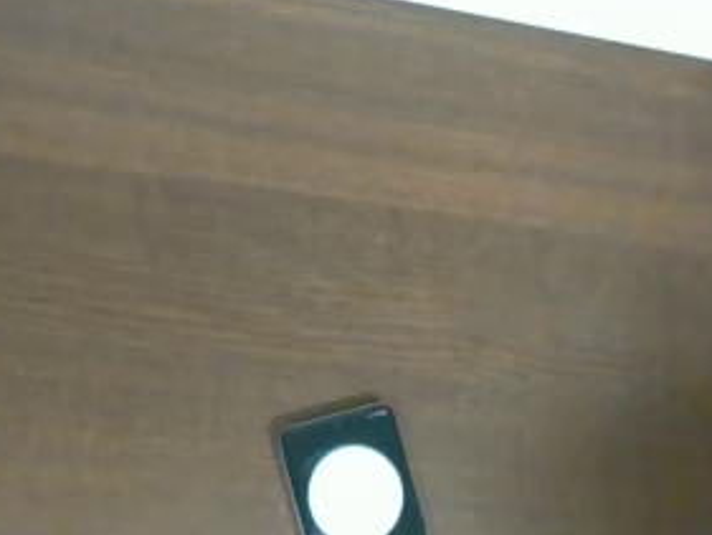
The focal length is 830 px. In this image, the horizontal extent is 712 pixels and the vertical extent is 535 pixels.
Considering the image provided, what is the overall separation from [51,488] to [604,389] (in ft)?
1.128

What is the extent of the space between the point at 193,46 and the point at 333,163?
115 mm

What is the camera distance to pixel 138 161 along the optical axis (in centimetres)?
49.2

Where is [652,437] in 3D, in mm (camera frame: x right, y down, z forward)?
(190, 110, 540)

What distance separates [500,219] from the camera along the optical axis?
0.549m

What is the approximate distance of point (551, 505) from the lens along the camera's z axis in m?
0.508

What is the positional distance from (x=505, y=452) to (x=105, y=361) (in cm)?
24.7

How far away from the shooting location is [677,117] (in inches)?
23.95

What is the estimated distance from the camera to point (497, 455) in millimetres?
508

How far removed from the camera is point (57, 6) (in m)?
0.502

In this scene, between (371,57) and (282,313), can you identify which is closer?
(282,313)

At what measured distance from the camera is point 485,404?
51.4 centimetres

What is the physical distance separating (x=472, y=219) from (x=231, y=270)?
6.36 inches

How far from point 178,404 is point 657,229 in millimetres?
345

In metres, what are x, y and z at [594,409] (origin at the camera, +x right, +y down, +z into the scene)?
(0.151, 0.091, 0.533)

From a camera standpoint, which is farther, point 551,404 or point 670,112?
point 670,112

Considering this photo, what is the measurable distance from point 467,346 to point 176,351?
7.11 inches

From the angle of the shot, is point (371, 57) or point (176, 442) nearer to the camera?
point (176, 442)

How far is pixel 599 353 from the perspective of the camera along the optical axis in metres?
0.544

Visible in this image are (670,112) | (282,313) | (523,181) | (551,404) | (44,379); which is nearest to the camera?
(44,379)

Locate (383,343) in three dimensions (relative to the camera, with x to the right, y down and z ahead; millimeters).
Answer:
(16, 47, 506)

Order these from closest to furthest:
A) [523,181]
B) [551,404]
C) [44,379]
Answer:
[44,379] → [551,404] → [523,181]

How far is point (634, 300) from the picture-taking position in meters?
0.561
